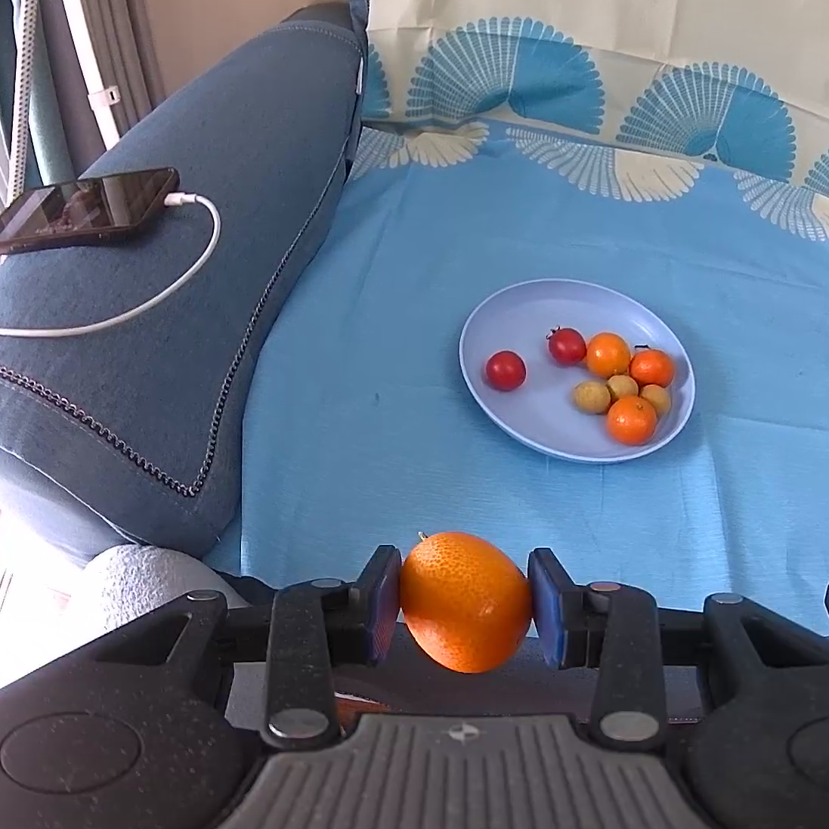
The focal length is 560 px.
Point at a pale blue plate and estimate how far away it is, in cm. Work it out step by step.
Pixel: (540, 415)
Endpoints: (462, 333), (691, 409)
Size in pixels = sqrt((691 - 462)^2 + (409 - 333)^2) = 241 px
Real size: about 19.6 cm
Distance from the camera = focal length * real size / size in pixels = 560 * 19.6 / 241 = 45.5 cm
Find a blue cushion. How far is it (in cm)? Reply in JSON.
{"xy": [107, 439], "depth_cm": 26.4}
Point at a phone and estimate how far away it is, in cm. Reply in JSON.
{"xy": [87, 210], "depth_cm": 30.1}
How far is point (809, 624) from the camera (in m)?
0.34
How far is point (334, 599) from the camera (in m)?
0.10
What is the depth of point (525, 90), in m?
0.63
